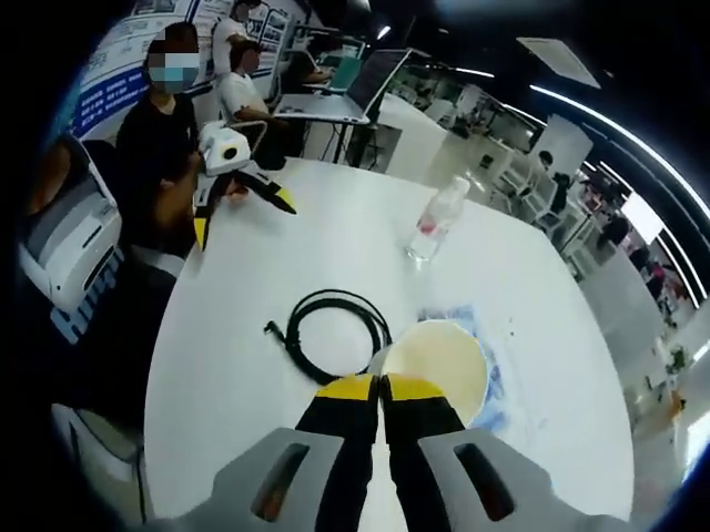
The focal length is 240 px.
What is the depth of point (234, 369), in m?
0.23
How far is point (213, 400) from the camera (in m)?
0.19
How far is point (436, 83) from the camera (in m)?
3.84
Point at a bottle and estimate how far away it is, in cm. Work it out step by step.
Position in the image: (445, 207)
Opposite edges: (425, 209), (451, 225)
Apparent size = √((451 − 425)² + (225 − 209)²) = 31 px
Real size ≈ 5.0 cm
Distance from the camera = focal length × real size / apparent size = 240 × 5.0 / 31 = 38.7 cm
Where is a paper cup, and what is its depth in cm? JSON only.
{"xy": [437, 351], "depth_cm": 13.0}
